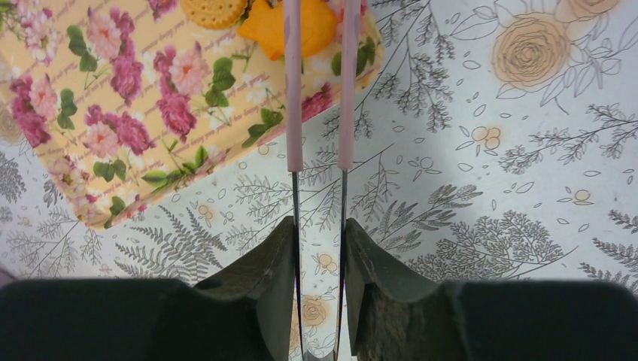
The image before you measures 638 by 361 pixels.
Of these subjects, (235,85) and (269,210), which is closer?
(235,85)

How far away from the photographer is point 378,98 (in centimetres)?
21.1

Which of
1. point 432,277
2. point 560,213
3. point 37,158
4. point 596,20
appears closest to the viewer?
point 596,20

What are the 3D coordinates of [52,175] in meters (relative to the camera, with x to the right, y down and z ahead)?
(-0.234, -0.008, 0.279)

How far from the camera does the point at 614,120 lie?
7.18 inches

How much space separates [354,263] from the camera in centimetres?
9.3

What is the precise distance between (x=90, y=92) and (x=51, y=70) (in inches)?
1.60

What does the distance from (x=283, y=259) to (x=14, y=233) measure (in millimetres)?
397

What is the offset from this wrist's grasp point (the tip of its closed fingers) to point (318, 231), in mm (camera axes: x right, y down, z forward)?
(-2, 18, 99)

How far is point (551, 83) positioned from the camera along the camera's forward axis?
18.5 centimetres

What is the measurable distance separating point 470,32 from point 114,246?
342 millimetres

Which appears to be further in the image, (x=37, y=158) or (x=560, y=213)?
(x=37, y=158)

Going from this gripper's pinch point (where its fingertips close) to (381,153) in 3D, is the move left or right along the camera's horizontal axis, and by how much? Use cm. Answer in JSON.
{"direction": "right", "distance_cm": 4.1}

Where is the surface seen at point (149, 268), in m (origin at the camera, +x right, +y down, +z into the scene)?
(-0.162, 0.079, 0.303)

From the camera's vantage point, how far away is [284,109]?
22.6 cm

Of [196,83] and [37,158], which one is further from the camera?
[37,158]

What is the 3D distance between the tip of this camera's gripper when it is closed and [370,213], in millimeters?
92

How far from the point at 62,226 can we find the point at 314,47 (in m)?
0.305

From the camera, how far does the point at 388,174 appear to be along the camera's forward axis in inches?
8.79

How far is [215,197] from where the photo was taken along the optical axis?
264 millimetres

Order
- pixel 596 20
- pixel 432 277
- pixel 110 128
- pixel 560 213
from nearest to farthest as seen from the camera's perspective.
pixel 596 20, pixel 560 213, pixel 432 277, pixel 110 128

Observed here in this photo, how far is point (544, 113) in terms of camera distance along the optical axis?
0.623 ft

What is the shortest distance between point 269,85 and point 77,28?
164mm

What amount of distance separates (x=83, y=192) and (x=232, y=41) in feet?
0.653

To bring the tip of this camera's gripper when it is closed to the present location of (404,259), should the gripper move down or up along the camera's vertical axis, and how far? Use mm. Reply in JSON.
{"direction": "down", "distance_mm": 37}

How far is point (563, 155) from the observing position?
0.193 metres

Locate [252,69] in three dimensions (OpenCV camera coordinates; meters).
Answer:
(-0.048, -0.079, 0.223)
